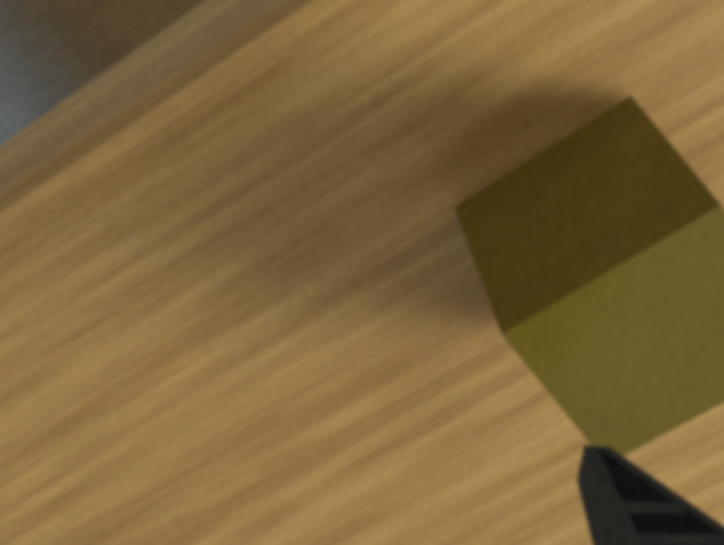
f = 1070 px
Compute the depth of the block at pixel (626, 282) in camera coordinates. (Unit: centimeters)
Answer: 14.6 cm.
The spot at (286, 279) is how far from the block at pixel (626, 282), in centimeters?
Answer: 5.9 cm.
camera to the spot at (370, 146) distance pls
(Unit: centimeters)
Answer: 17.0 cm.
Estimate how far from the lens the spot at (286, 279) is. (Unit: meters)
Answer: 0.182 m.
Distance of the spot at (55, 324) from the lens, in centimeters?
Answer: 18.2 cm.
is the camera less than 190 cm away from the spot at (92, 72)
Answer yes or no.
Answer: Yes.
